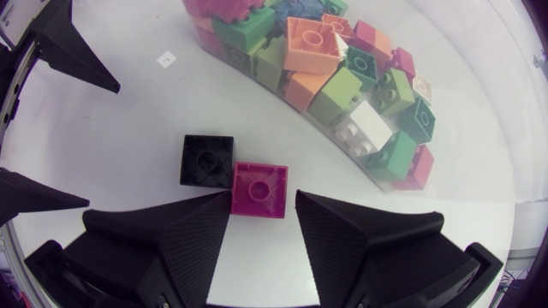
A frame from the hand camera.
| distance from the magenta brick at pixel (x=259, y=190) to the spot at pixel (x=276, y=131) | 0.049 metres |
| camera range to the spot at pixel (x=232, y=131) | 0.143 metres |
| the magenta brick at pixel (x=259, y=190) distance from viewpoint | 0.116 metres |
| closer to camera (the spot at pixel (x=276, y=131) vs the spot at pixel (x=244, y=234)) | the spot at pixel (x=244, y=234) |
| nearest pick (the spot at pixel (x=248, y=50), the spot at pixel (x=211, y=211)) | the spot at pixel (x=211, y=211) |
